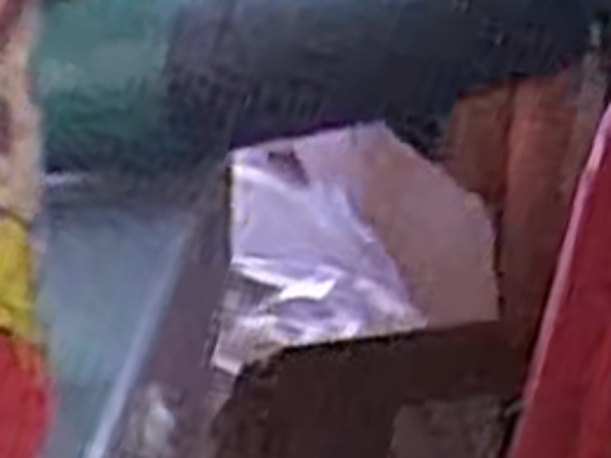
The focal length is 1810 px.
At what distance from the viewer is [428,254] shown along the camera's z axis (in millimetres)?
1681

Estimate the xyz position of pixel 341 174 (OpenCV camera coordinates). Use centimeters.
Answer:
(3.4, -5.1, 171.0)

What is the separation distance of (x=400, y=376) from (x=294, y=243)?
30.4cm

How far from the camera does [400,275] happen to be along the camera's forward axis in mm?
1634

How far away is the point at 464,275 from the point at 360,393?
0.668 ft

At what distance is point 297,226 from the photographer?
1.70 meters

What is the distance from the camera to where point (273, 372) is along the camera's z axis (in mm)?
1453

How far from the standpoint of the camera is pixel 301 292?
1.67 metres

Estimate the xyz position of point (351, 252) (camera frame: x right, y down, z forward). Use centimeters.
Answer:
(4.2, 2.2, 166.5)

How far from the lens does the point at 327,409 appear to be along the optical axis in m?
1.43

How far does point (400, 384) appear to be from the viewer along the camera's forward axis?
4.704 feet

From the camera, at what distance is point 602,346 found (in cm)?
113.4

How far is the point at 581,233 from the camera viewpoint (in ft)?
3.72

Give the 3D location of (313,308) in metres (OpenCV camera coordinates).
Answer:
(0.008, 0.073, 1.654)

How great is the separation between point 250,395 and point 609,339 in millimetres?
372
